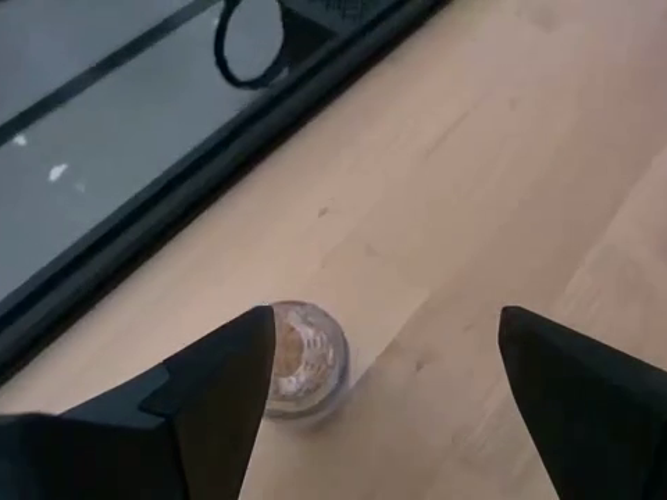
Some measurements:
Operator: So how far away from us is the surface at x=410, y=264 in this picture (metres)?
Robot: From the viewpoint of this photo, the surface at x=410, y=264 is 0.217m away.
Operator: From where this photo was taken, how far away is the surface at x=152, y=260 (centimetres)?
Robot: Measured from the camera, the surface at x=152, y=260 is 21.8cm away.
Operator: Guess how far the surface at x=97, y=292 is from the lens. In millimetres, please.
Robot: The camera sees the surface at x=97, y=292 at a depth of 208mm.
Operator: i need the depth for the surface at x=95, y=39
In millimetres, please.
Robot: From the lens, the surface at x=95, y=39 is about 1499mm away.
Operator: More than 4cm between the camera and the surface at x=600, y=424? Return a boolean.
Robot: true
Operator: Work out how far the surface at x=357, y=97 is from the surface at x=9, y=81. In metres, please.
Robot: The 3D distance between the surface at x=357, y=97 and the surface at x=9, y=81 comes to 1.602m.
